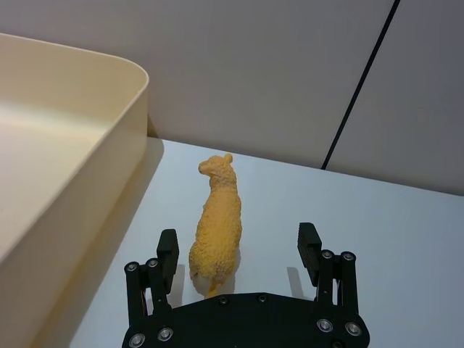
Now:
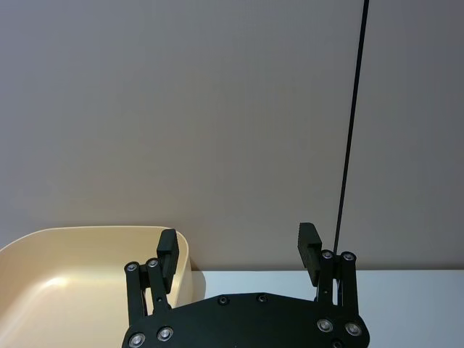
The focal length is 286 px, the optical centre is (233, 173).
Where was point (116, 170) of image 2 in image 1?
out of view
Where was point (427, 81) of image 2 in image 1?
out of view
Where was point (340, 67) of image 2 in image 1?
out of view
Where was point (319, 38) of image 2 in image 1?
out of view
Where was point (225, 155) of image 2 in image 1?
out of view
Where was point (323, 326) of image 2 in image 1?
on the gripper
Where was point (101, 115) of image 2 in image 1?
out of view
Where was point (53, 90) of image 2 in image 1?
out of view
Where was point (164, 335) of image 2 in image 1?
on the gripper
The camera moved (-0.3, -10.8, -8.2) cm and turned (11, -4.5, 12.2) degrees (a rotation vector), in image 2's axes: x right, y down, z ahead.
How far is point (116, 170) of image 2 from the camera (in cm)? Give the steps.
Same point in image 1: out of view, so can't triangulate
Estimated depth ≈ 35.2 cm
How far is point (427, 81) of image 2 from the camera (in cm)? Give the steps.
Same point in image 1: out of view, so can't triangulate
Estimated depth ≈ 28.2 cm
